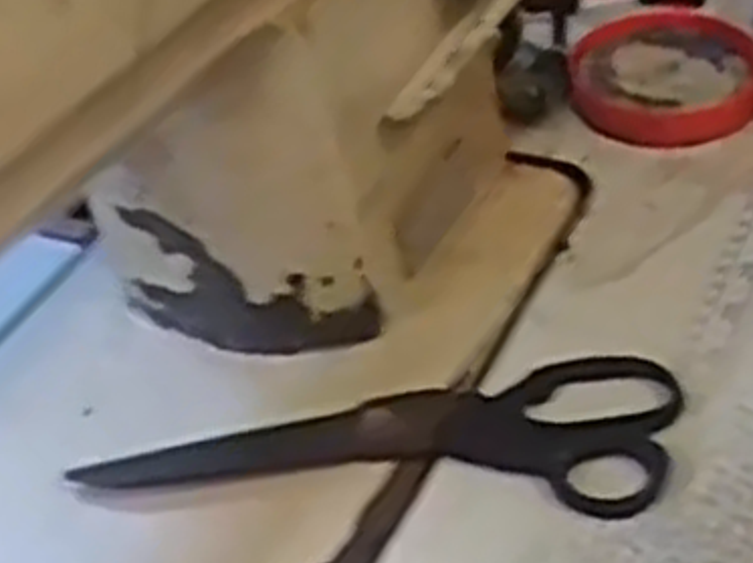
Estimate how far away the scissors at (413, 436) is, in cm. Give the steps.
Edges: (66, 471), (670, 467)
True span parallel to the image plane: about 20.1 cm
Span in pixels = sqrt((670 - 66)^2 + (471 - 467)^2) = 604 px
Focal length: about 1490 px
Depth = focal length * true span / span in pixels = 1490 * 20.1 / 604 = 49.6 cm
